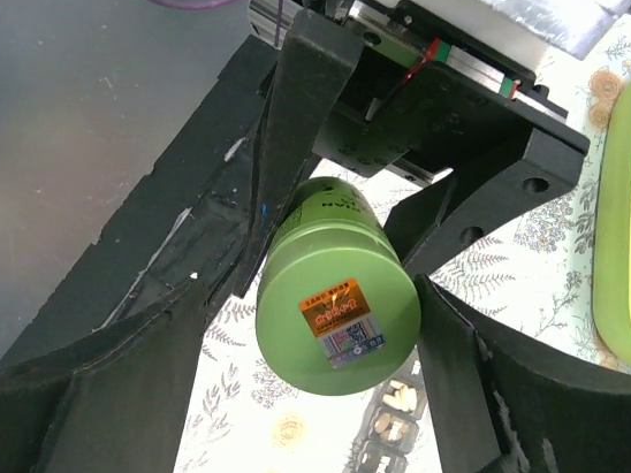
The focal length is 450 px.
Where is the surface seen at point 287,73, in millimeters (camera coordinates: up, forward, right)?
(49, 135, -8)

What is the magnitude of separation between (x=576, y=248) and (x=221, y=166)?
367 mm

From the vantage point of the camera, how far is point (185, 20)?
47.3cm

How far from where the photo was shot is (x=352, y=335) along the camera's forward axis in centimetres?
13.5

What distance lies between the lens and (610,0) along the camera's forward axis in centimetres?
8.3

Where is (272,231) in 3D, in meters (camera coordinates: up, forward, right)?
(0.002, 0.177, -0.017)

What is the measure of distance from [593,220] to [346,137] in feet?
1.286

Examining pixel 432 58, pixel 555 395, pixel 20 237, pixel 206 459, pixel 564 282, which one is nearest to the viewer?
pixel 555 395

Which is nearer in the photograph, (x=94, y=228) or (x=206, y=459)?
(x=206, y=459)

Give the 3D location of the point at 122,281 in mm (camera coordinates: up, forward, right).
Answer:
(-40, 404, -173)

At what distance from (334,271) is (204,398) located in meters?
0.309

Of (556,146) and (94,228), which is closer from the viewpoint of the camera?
(556,146)

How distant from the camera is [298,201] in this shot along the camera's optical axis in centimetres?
18.9

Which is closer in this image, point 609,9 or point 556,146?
point 609,9

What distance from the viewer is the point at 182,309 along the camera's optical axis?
125mm

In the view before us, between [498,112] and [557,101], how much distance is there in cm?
43.3

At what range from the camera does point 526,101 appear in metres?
0.143

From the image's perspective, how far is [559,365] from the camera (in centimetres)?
8.0

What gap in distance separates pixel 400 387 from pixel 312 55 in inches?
13.11

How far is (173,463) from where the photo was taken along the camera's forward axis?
11.8 cm

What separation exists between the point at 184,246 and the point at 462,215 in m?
0.310

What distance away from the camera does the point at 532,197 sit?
14.9 cm

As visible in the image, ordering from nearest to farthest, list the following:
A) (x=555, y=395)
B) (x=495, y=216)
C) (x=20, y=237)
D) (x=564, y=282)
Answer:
(x=555, y=395), (x=495, y=216), (x=20, y=237), (x=564, y=282)
